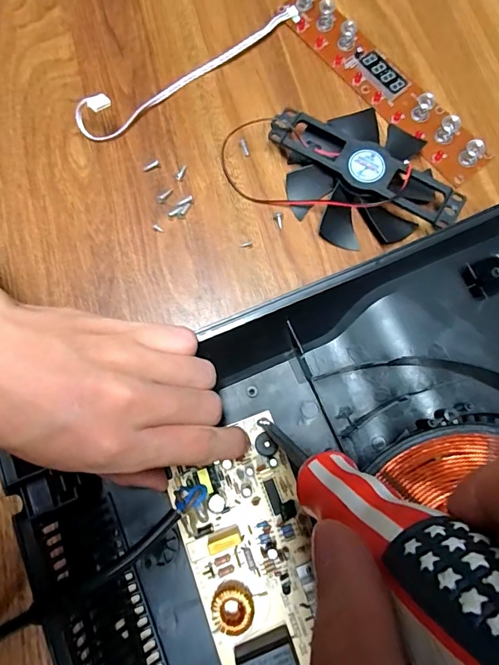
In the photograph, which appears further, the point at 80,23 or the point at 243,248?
the point at 80,23

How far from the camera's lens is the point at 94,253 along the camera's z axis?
1.005 ft

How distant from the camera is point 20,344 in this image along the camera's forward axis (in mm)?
190

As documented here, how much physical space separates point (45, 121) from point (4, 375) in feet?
0.777

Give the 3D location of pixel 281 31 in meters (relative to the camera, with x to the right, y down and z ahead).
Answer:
(0.026, -0.242, 0.342)

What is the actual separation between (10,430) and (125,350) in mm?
57

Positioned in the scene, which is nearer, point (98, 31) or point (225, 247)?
point (225, 247)

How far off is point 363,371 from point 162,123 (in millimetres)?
236

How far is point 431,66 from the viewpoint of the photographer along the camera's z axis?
34.4cm

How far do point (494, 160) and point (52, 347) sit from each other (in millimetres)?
333

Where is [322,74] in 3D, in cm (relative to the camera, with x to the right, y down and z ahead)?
(5.9, -20.6, 34.1)

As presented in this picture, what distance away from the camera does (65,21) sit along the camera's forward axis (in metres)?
0.346

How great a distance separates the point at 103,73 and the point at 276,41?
0.458 ft

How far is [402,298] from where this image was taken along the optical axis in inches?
10.39

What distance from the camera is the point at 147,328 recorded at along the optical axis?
215 mm

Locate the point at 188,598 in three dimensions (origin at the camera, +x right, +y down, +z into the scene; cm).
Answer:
(-3.3, 14.6, 24.5)

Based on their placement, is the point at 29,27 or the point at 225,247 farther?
the point at 29,27

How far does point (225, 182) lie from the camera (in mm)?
319

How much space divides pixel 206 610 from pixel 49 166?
310mm

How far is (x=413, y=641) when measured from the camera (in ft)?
0.286

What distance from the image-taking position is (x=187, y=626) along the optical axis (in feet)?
0.799
